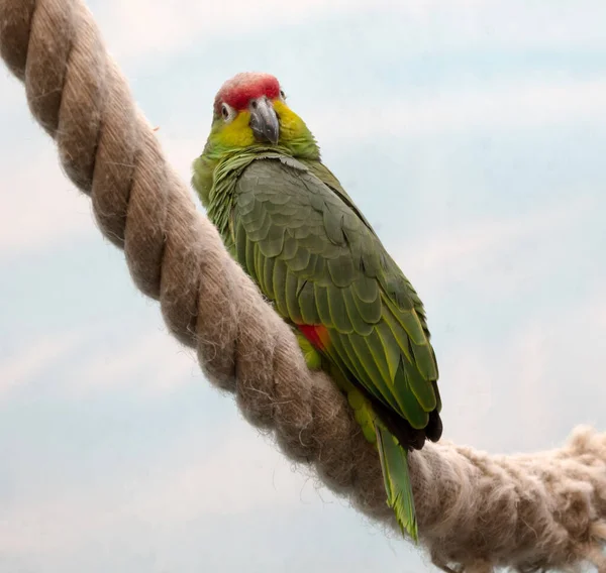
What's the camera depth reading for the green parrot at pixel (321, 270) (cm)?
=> 83.3
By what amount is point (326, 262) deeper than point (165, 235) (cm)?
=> 12.9
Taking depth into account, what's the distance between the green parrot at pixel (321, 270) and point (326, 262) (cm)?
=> 0.6
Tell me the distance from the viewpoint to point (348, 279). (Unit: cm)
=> 83.1
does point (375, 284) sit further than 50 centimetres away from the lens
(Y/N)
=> Y.
